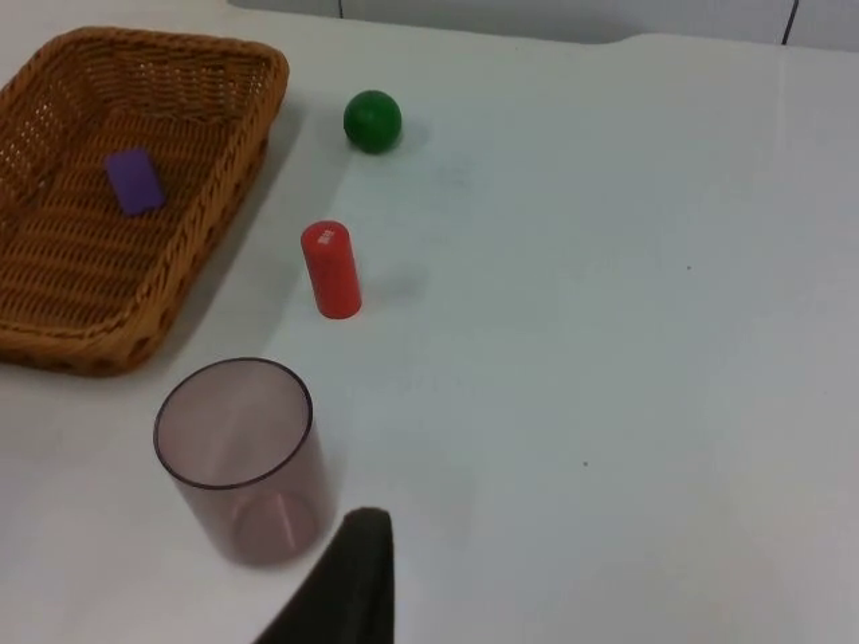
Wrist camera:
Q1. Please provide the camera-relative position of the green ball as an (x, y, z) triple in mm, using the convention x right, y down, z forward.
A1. [-42, -168, 605]

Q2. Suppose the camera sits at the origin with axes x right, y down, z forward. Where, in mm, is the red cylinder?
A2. [-59, -59, 477]

